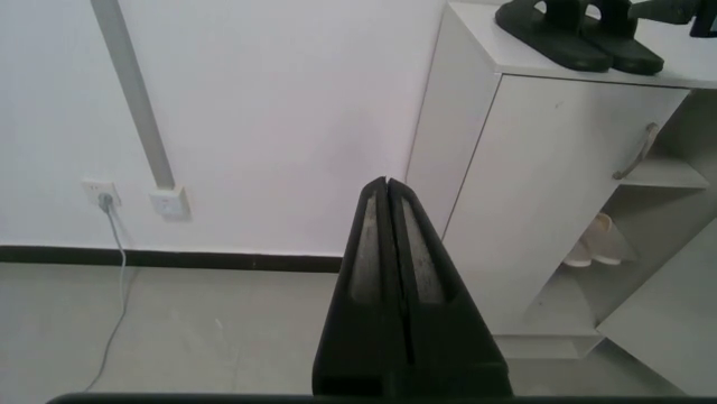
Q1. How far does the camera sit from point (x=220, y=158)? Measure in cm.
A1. 68.1 cm

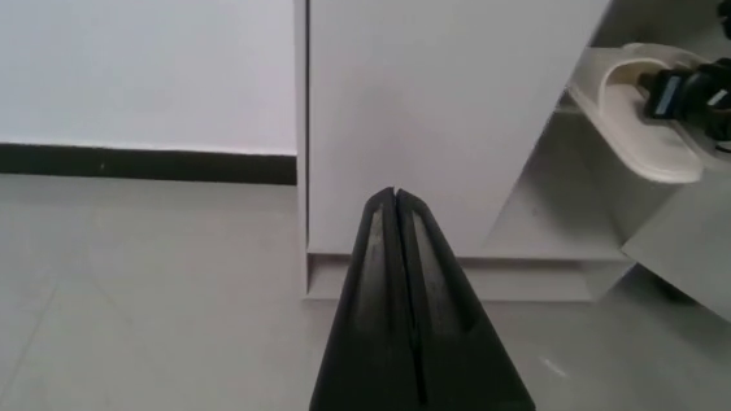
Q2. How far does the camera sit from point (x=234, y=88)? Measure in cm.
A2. 57.5 cm

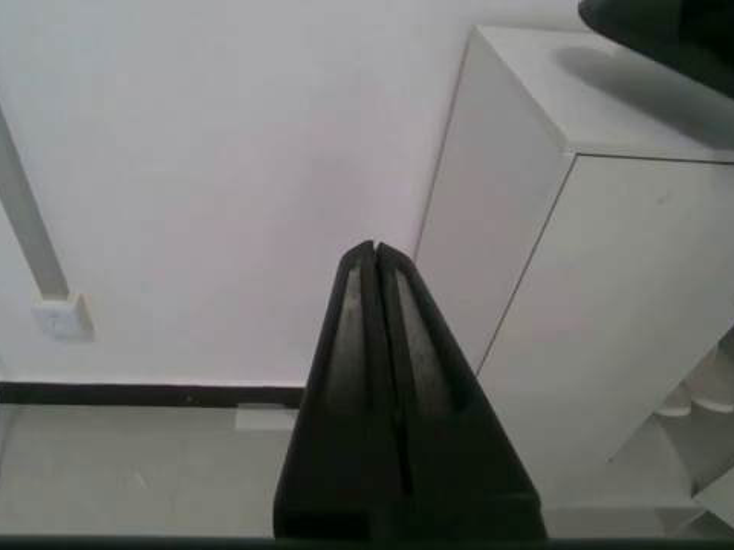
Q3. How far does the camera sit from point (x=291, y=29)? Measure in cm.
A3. 46.2 cm

